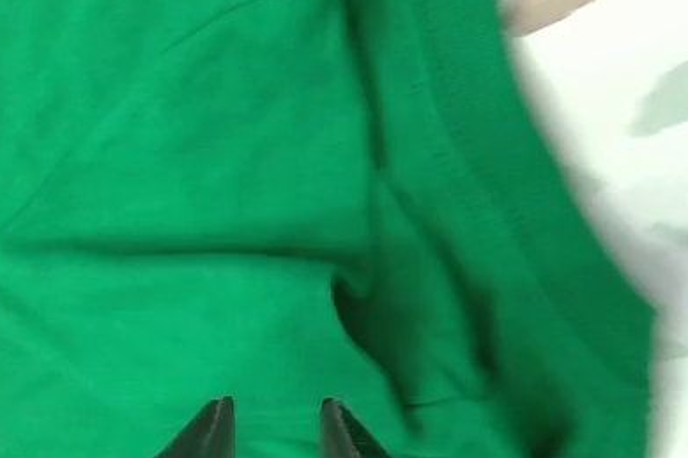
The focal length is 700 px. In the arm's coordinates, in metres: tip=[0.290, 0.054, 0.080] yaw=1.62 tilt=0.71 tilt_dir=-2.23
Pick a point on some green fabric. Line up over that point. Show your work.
Green fabric: pixel (186, 152)
Spot straight below the gripper: (399, 314)
Offset right in the image ~ -0.070 m
Offset up in the image ~ 0.039 m
Image right, in the arm's axes = (cos(yaw), sin(yaw)) = (cos(1.62), sin(1.62)) = (-0.049, 0.999)
Image up, in the arm's axes = (-sin(yaw), cos(yaw)) = (-0.999, -0.049)
Move = offset right * image right + offset up * image up = -0.070 * (-0.049, 0.999) + 0.039 * (-0.999, -0.049) = (-0.036, -0.072) m
Goal = tip + move = (0.290, 0.054) + (-0.036, -0.072) = (0.254, -0.018) m
Distance to move = sqrt((-0.036)**2 + (-0.072)**2) = 0.080 m
Already lined up (within 0.02 m)? 0.080 >= 0.02, so no
